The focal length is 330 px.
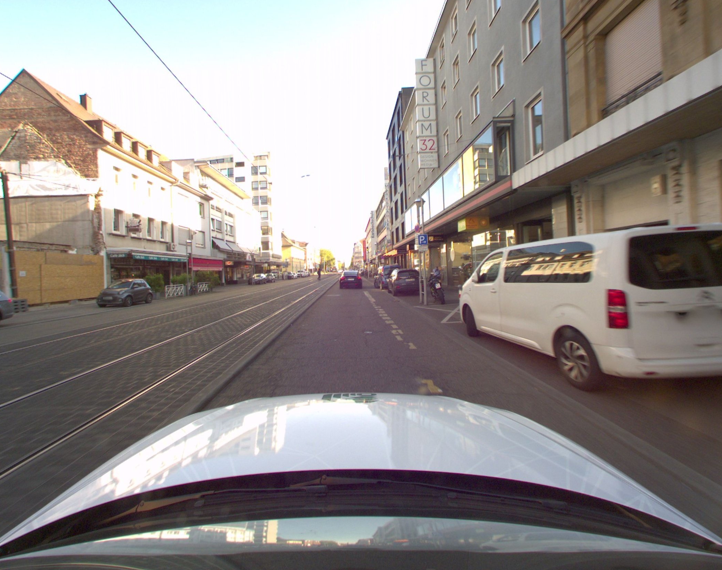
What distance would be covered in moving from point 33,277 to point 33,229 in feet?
23.4

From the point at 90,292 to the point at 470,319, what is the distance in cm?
2358

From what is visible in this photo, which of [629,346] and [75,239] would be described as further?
[75,239]

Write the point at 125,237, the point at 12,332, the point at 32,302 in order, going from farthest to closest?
the point at 125,237 > the point at 32,302 > the point at 12,332

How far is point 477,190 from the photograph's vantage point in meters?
14.4

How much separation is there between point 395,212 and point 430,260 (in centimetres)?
1872

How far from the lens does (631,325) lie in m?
3.78

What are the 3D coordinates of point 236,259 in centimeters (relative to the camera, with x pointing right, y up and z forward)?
(-1653, 330, 4282)

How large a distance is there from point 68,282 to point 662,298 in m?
25.3

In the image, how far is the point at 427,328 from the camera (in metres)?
8.73

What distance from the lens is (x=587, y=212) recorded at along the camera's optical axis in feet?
29.8

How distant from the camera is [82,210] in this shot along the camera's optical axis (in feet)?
68.4

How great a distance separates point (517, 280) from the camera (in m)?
5.56

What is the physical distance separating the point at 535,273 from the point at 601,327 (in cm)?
125

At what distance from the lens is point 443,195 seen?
63.7 feet

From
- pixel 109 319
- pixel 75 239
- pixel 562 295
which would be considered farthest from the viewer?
pixel 75 239

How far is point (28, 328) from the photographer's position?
11.0m

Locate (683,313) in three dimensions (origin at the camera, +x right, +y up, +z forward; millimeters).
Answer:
(3366, -287, 3702)

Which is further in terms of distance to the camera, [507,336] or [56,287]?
[56,287]

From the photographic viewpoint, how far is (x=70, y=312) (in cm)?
1567

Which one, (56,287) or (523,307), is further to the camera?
(56,287)

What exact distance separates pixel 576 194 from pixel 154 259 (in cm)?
2648

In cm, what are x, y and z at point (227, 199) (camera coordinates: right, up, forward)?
(-1853, 1168, 4461)
